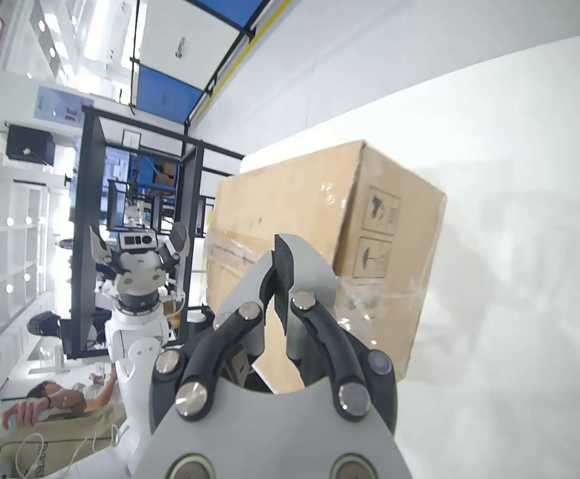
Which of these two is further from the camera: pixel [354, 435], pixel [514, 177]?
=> pixel [514, 177]
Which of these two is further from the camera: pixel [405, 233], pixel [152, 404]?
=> pixel [405, 233]
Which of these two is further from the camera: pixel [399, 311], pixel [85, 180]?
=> pixel [85, 180]
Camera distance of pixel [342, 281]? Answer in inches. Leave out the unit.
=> 7.0
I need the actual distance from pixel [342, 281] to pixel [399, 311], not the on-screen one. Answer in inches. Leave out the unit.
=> 4.0
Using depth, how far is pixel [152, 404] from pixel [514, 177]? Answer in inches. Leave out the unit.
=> 12.3
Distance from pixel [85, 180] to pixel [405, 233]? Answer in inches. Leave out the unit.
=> 33.8
